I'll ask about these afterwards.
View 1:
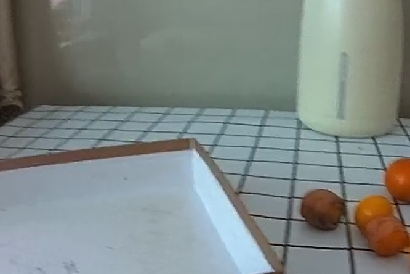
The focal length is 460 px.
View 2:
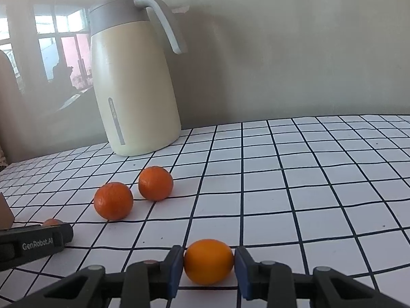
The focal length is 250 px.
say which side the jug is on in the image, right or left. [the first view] right
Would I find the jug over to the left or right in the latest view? left
